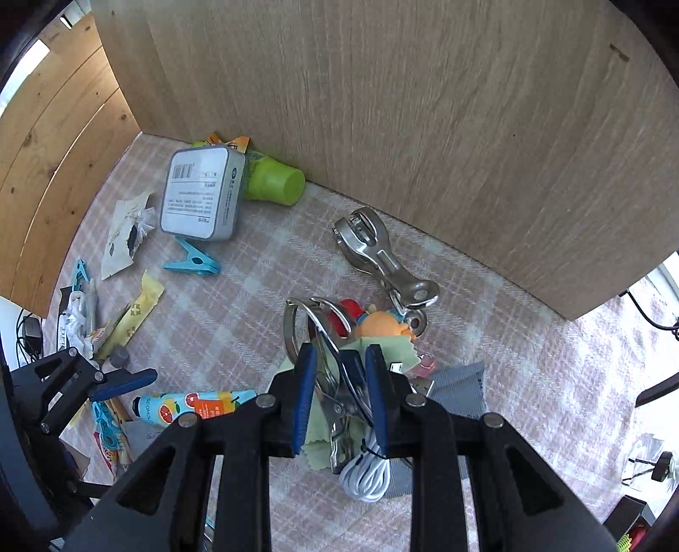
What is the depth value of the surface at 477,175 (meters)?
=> Around 0.103 m.
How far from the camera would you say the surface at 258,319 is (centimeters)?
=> It's roughly 16.3 cm from the lens.
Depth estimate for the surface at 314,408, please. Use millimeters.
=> 131 mm, roughly.
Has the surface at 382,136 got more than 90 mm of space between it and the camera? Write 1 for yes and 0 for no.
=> 1
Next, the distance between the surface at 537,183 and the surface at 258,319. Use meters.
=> 0.174 m
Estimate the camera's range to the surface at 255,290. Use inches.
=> The camera is 6.6 in from the surface at 255,290.
